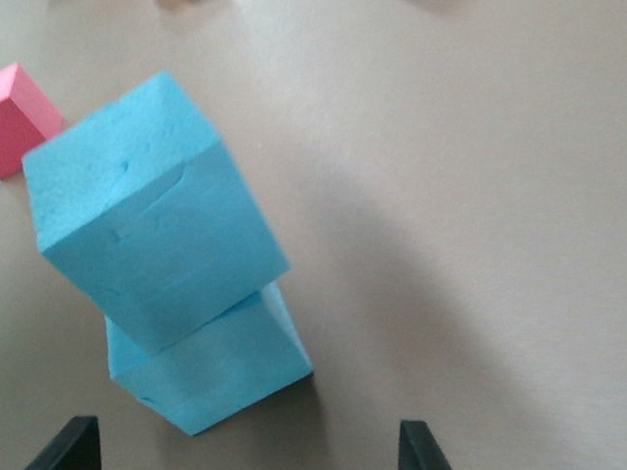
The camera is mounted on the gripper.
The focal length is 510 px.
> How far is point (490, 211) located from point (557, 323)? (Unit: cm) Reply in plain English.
A string stretched from point (490, 211) to point (557, 323) would measure 6.5 centimetres.
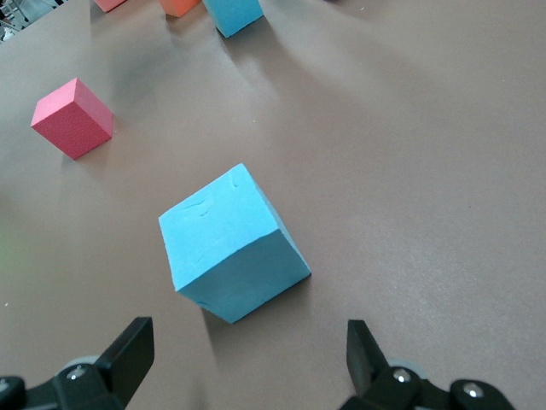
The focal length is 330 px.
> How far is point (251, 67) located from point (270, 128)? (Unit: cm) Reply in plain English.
A string stretched from point (251, 67) to point (270, 128) would measure 11.5 centimetres.
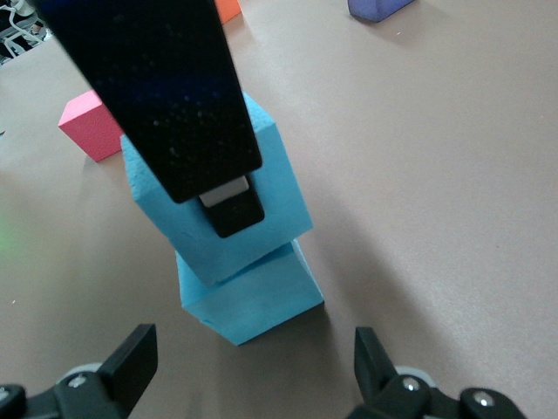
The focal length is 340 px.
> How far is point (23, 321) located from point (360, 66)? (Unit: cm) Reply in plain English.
A string stretched from point (23, 321) to point (360, 66) would measure 39.9 centimetres.
